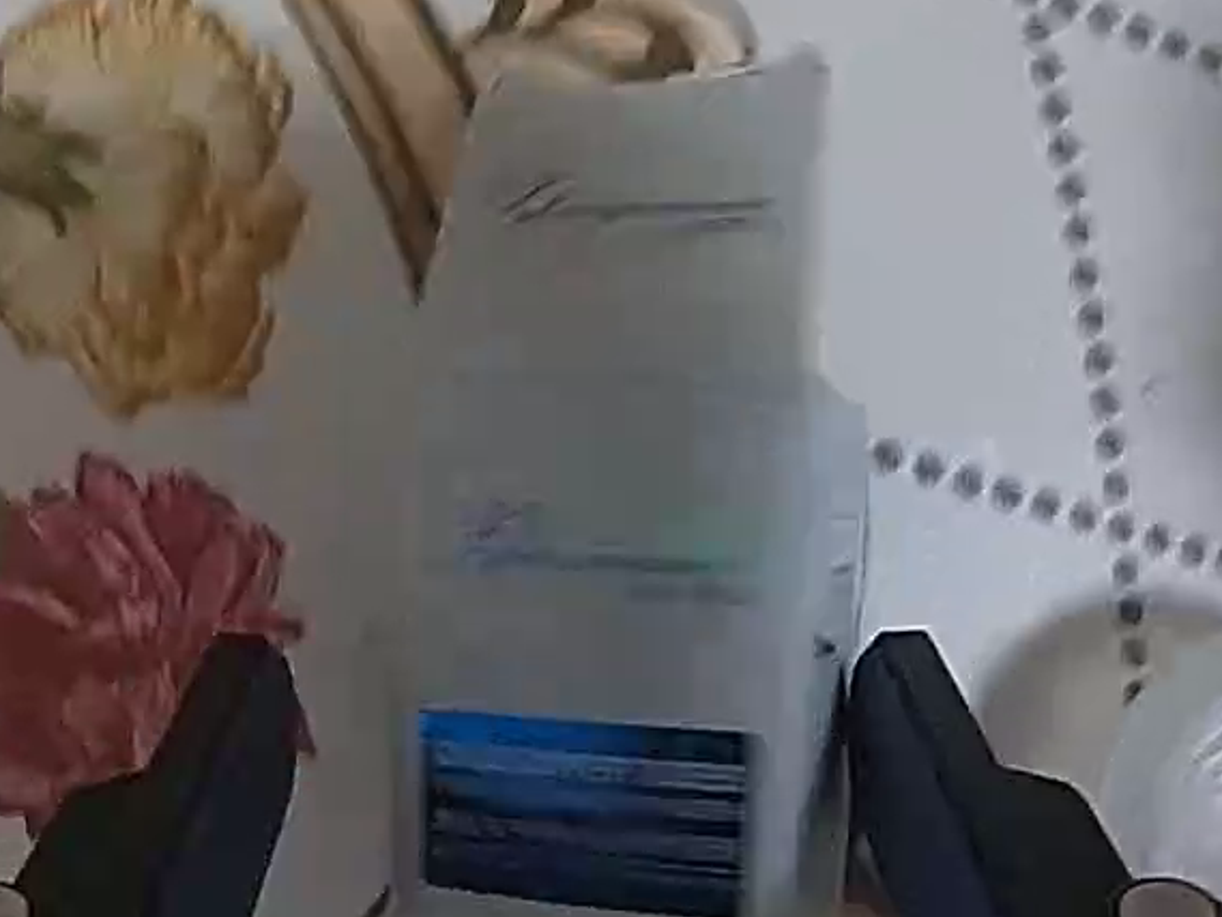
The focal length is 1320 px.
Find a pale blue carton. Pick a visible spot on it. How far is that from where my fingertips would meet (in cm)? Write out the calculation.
Where the fingertips would meet: at (564, 655), depth ~ 13.1 cm
Pale blue carton: at (619, 705), depth ~ 10.1 cm
Forward = object depth - fingertip depth = 10.1 - 13.1 = -3.0 cm
Right of the fingertips ~ 0.4 cm
Down from the fingertips ~ -0.4 cm
Straight-line distance = sqrt(forward**2 + right**2 + down**2) = sqrt((-3.0)**2 + 0.4**2 + (-0.4)**2) = 3.1 cm
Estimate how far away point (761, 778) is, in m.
0.098
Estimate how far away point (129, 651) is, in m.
0.140
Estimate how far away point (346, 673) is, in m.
0.139
